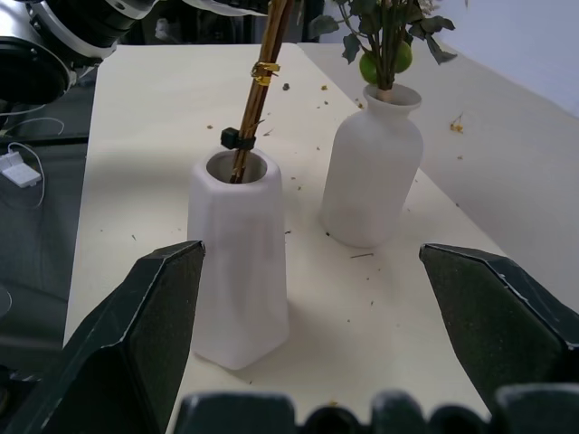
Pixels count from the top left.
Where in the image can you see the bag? No bag in view, so I can't say.
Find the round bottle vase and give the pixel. <373, 168>
